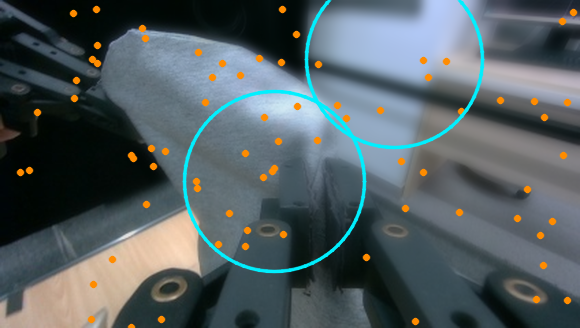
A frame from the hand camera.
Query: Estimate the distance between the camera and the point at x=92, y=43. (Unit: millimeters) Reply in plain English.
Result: 1122 millimetres.
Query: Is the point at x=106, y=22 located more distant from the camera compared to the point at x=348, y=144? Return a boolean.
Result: False
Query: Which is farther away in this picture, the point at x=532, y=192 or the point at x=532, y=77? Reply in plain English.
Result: Probably the point at x=532, y=192.
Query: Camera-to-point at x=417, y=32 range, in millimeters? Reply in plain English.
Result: Roughly 1229 millimetres.
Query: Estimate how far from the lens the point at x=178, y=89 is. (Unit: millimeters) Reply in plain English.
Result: Somewhere near 116 millimetres.
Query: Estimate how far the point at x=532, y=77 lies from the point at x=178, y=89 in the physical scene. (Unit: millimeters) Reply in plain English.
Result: About 1360 millimetres, straight-line.
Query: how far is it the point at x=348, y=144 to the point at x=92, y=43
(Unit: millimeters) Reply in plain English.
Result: It comes to 1302 millimetres.
